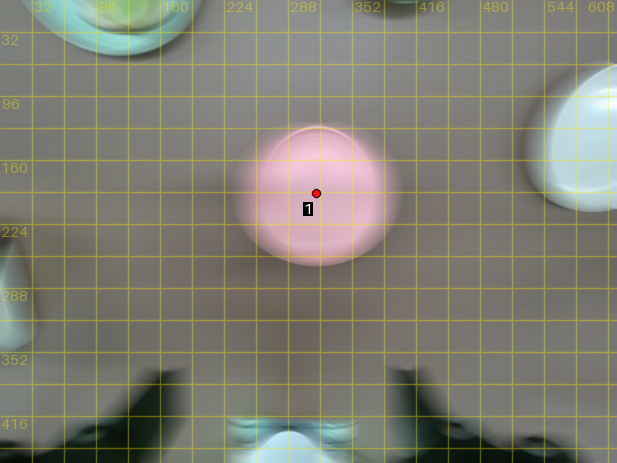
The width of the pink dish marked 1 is 20 cm.
